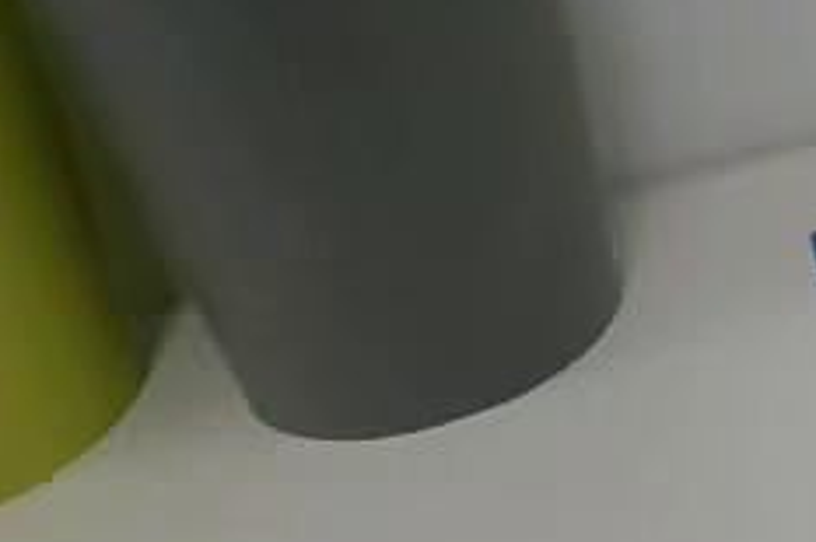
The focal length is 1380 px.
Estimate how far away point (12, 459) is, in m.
0.556
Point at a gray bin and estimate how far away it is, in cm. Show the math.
Location: (344, 68)
Edge pixels: (143, 188), (566, 20)
Size in pixels = √((566 - 143)² + (188 - 20)²) = 455 px
True size ≈ 15.7 cm
Distance = focal length · true size / size in pixels = 1380 · 15.7 / 455 = 47.6 cm
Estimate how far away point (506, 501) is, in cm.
43.1
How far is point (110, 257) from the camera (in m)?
0.619
